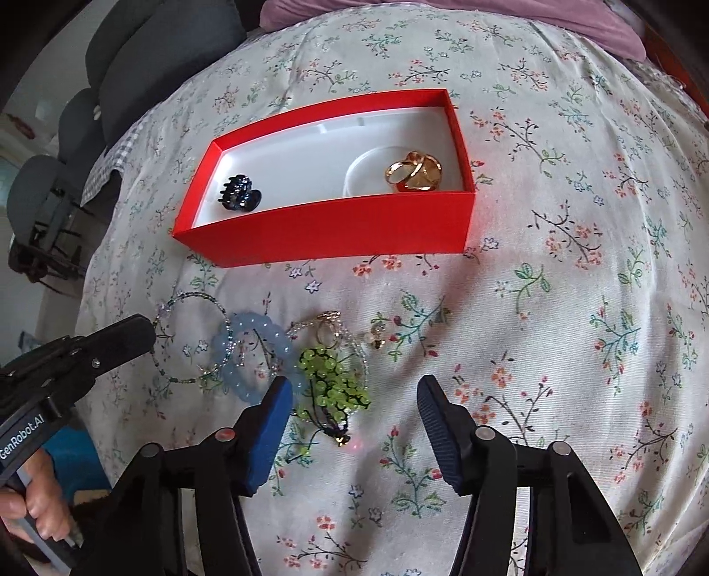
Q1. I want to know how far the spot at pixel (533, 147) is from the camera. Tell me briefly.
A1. Its depth is about 14.5 cm.

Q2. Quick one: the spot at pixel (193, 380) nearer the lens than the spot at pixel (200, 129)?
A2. Yes

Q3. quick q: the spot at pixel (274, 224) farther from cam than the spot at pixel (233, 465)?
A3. Yes

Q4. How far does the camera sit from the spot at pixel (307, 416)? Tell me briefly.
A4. The depth is 14.8 cm.

